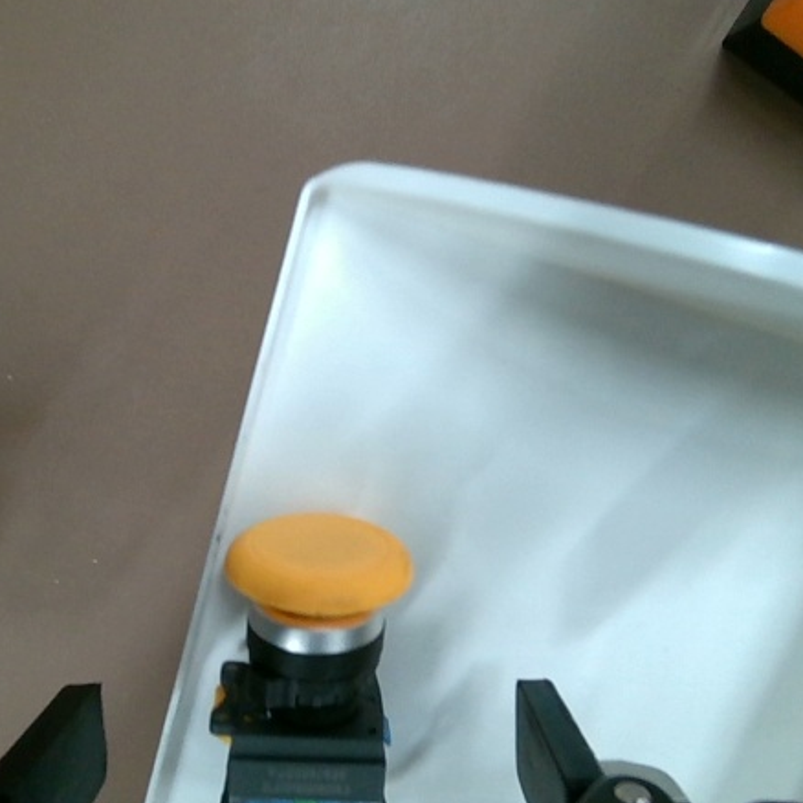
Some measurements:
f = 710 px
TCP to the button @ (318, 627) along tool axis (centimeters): 4.6
